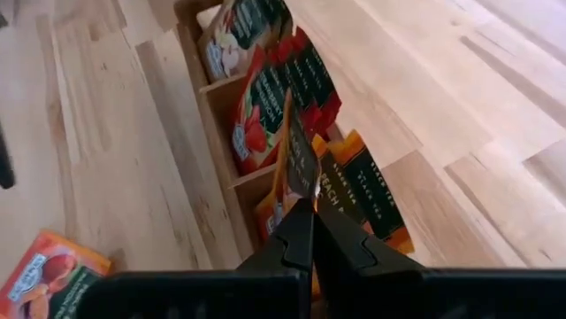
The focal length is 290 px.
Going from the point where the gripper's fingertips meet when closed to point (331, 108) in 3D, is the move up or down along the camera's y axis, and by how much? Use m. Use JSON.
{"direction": "up", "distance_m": 0.046}

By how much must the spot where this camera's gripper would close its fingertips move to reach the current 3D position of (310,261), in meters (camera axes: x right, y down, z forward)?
(-0.006, 0.004, -0.046)

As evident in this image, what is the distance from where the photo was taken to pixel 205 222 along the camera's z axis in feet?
0.693

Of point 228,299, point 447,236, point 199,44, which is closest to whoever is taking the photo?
point 228,299

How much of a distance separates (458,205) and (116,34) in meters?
0.377

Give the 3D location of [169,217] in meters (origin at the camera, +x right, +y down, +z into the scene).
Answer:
(-0.091, 0.044, 0.217)

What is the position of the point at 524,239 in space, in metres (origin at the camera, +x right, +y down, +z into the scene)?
(0.147, 0.050, 0.177)

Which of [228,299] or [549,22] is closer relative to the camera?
[228,299]

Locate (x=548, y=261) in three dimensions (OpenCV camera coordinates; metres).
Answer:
(0.156, 0.061, 0.170)

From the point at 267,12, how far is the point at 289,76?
0.176 feet

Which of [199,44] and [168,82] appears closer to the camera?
[199,44]

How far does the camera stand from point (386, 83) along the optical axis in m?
0.241

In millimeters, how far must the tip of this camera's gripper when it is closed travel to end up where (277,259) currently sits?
50

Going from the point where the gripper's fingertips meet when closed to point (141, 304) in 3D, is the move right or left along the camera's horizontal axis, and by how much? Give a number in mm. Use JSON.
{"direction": "left", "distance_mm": 29}

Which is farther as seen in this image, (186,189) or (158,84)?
(158,84)

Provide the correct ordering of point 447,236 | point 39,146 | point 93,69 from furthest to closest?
point 93,69
point 39,146
point 447,236

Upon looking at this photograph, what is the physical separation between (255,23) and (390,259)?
17.9 cm

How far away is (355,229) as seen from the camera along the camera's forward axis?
0.252 ft

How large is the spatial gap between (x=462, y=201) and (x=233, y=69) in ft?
0.603

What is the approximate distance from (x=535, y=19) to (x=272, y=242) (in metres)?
0.314

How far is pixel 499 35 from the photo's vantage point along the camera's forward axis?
24.5 centimetres

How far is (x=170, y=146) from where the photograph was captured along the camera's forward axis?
245mm

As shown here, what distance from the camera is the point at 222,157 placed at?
181mm

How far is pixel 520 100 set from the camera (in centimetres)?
21.7

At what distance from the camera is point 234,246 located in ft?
0.658

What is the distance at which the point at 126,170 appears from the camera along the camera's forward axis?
0.241 m

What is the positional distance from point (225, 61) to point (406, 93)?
14.7cm
